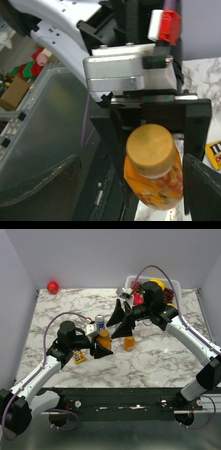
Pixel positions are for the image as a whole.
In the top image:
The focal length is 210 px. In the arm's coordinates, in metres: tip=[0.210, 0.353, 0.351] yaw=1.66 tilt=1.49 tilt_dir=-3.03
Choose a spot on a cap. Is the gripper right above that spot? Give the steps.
Cap: pixel (150, 143)
Going straight down, the gripper lands at: (146, 179)
Gap right in the picture ≈ 0.011 m
Gap up in the picture ≈ 0.019 m
Picture right, in the arm's axes = (cos(yaw), sin(yaw)) = (cos(1.66), sin(1.66)) = (-0.089, 0.996)
Picture up, in the arm's axes = (-sin(yaw), cos(yaw)) = (-0.996, -0.089)
Move = gap right · picture right + gap up · picture up = 0.011 · (-0.089, 0.996) + 0.019 · (-0.996, -0.089) = (-0.020, 0.009) m
Target = tip + move = (0.210, 0.353) + (-0.020, 0.009) = (0.190, 0.362) m
Distance to move = √((-0.020)² + 0.009²) = 0.022 m
Lined up (within 0.02 m)? 0.022 ≥ 0.02, so no
